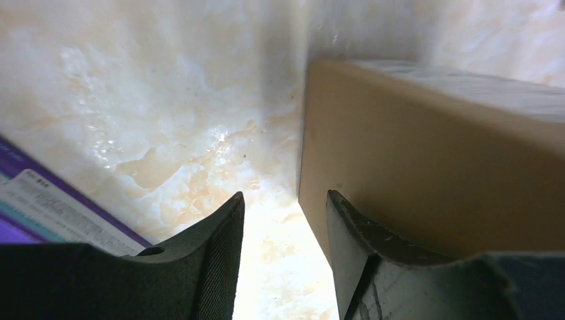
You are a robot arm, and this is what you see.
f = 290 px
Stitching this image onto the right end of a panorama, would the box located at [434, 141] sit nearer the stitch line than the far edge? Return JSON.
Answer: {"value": "no"}
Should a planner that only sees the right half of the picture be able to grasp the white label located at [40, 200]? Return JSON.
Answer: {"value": "no"}
